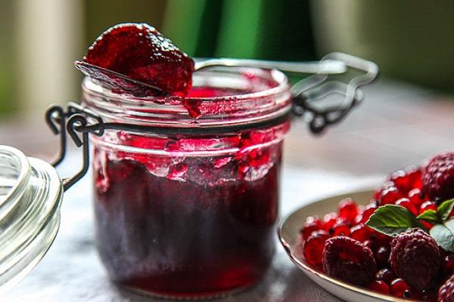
The jar rim at pixel x=210, y=109 and the spoon handle at pixel x=278, y=66 differ in depth, and the closer of them is the jar rim.
The estimated length of the green leaf garnish at pixel x=393, y=220 is 2.4 centimeters.
Based on the photo, the length of the jar rim at pixel x=210, y=109 is estimated at 8.4 centimeters.
From the image, the width of the green leaf garnish at pixel x=393, y=220 is estimated at 1.2 centimeters.
The green leaf garnish at pixel x=393, y=220 lies at roughly 44.3 centimeters from the camera.
